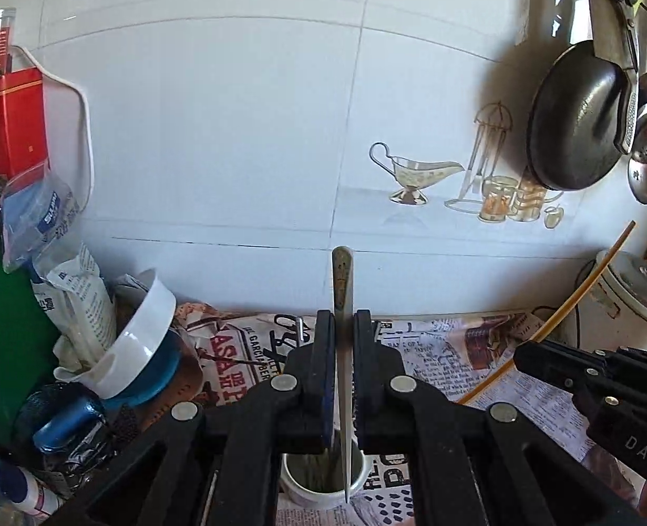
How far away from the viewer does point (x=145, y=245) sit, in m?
0.420 m
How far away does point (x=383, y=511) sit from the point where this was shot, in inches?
12.0 in
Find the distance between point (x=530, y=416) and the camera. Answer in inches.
16.2 in
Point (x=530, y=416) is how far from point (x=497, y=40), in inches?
22.2 in
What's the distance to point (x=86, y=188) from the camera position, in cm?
35.4 cm
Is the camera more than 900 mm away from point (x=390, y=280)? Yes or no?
no
